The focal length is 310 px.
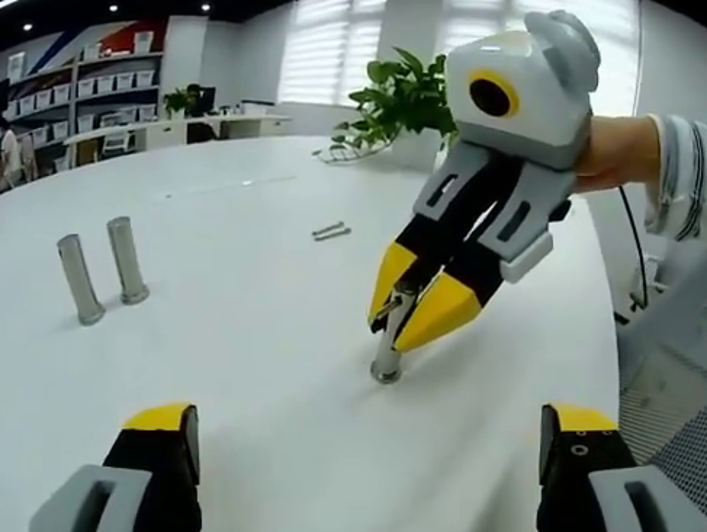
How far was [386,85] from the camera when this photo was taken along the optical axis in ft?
2.591

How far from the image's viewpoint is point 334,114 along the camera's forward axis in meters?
3.116

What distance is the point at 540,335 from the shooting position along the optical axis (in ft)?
0.761

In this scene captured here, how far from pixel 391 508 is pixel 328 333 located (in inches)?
4.81

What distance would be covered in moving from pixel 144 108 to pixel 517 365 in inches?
205.23

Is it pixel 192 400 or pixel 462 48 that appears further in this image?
pixel 192 400

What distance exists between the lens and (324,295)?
0.803 feet

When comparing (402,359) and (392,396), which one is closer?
(392,396)

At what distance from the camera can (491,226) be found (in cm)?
14.5

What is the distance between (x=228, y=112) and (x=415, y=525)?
3.907m

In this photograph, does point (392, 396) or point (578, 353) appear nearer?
point (392, 396)

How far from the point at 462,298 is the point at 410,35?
3042mm

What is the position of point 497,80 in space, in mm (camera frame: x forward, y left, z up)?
(111, -64, 85)

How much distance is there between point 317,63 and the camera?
3095 mm

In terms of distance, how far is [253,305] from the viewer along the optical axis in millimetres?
220

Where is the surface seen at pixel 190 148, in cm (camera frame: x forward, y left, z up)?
(79.8, 49.8, 35.9)

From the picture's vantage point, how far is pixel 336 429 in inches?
5.56

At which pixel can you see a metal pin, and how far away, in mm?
[386, 353], 164 mm
